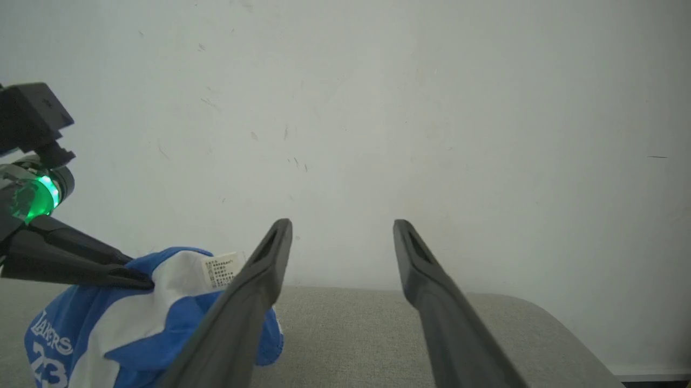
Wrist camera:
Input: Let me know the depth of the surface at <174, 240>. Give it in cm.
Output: approx. 58.7 cm
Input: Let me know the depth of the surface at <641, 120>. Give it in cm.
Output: approx. 43.1 cm
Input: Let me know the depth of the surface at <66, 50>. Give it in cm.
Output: approx. 48.1 cm
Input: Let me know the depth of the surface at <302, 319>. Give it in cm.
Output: approx. 36.8 cm
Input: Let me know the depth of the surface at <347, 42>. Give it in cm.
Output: approx. 44.1 cm
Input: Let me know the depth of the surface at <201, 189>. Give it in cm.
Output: approx. 54.2 cm
